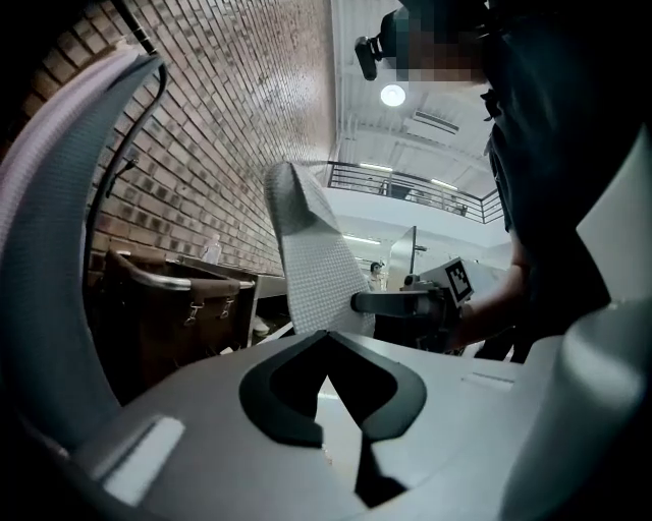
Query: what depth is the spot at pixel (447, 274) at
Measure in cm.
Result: 18.0
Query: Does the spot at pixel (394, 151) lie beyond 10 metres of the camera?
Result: no
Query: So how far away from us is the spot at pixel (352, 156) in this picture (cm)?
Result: 434.1
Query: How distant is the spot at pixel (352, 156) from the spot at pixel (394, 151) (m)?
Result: 1.355
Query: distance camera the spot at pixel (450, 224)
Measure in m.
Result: 2.872
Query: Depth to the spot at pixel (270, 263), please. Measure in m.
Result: 1.581
